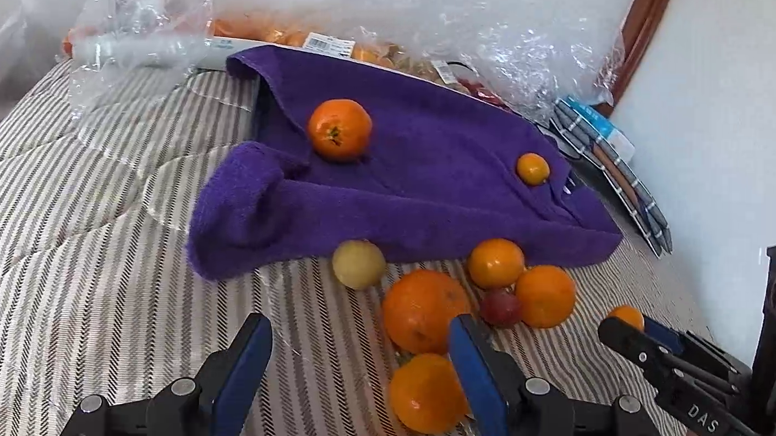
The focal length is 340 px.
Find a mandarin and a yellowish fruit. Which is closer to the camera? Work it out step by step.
Mandarin: at (340, 130), depth ≈ 20.5 cm
Yellowish fruit: at (359, 264), depth ≈ 15.7 cm
Compare the depths: 15.7 < 20.5
Closer: yellowish fruit
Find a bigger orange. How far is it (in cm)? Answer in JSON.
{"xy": [422, 310], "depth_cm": 13.6}
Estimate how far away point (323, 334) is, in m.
0.146
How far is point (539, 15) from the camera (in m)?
0.350
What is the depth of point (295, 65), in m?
0.277
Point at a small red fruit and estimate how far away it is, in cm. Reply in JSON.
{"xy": [499, 308], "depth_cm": 16.8}
